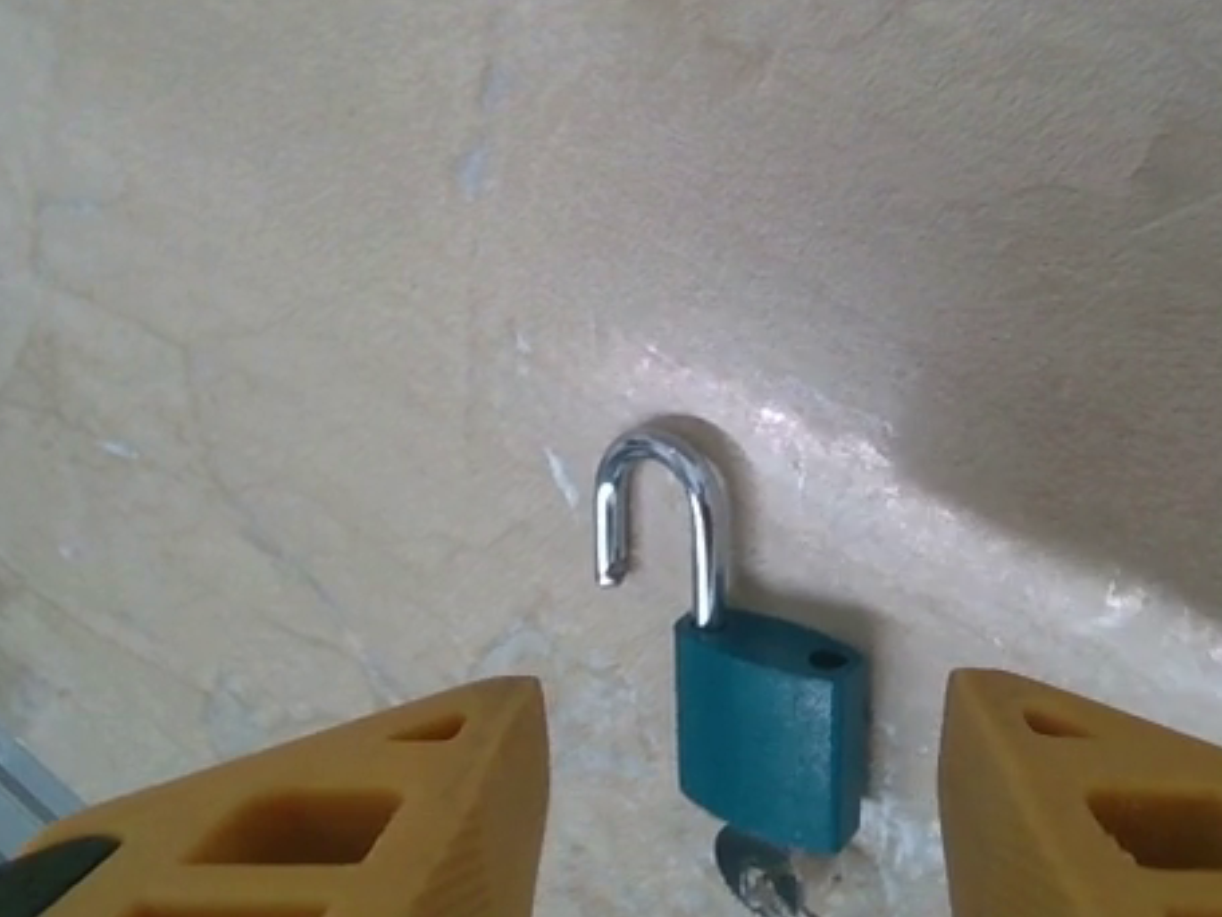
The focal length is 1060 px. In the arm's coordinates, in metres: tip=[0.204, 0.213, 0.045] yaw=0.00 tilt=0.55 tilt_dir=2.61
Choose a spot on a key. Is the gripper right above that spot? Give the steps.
Key: pixel (786, 899)
Where the gripper would land: (892, 572)
Gap right in the picture ≈ -0.014 m
Gap up in the picture ≈ -0.052 m
Picture right, in the arm's axes = (cos(yaw), sin(yaw)) = (cos(0.00), sin(0.00)) = (1.000, 0.000)
Picture up, in the arm's axes = (-sin(yaw), cos(yaw)) = (0.000, 1.000)
Move = gap right · picture right + gap up · picture up = -0.014 · (1.000, 0.000) + (-0.052) · (0.000, 1.000) = (-0.014, -0.052) m
New position = tip + move = (0.204, 0.213) + (-0.014, -0.052) = (0.190, 0.161) m
Distance to move = √((-0.014)² + (-0.052)²) = 0.054 m
Lined up (within 0.02 m)? 0.054 ≥ 0.02, so no
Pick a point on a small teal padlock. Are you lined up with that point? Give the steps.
Small teal padlock: pixel (773, 725)
Where the gripper would land: (892, 572)
Gap right in the picture ≈ -0.011 m
Gap up in the picture ≈ -0.018 m
Picture right, in the arm's axes = (cos(yaw), sin(yaw)) = (cos(0.00), sin(0.00)) = (1.000, 0.000)
Picture up, in the arm's axes = (-sin(yaw), cos(yaw)) = (0.000, 1.000)
Move = gap right · picture right + gap up · picture up = -0.011 · (1.000, 0.000) + (-0.018) · (0.000, 1.000) = (-0.011, -0.018) m
New position = tip + move = (0.204, 0.213) + (-0.011, -0.018) = (0.193, 0.195) m
Distance to move = √((-0.011)² + (-0.018)²) = 0.021 m
Lined up (within 0.02 m)? 0.021 ≥ 0.02, so no
